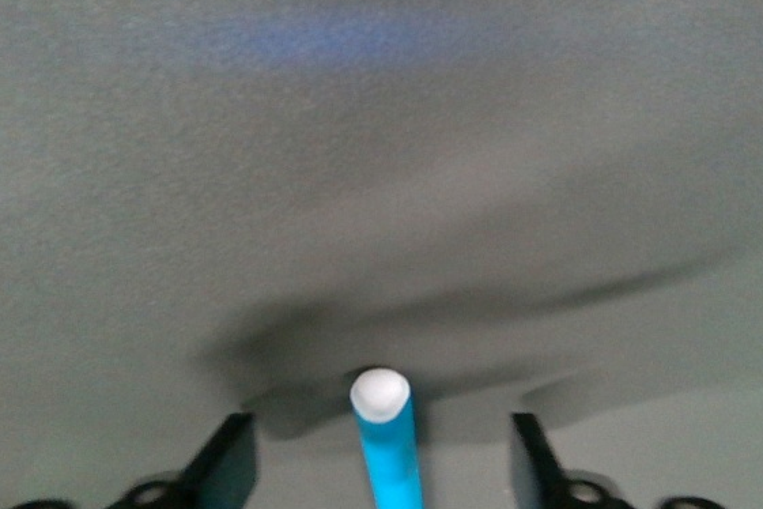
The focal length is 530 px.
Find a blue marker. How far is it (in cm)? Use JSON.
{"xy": [380, 391], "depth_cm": 13.0}
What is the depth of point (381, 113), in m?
0.090
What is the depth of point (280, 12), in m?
0.079
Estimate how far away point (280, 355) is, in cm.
13.0
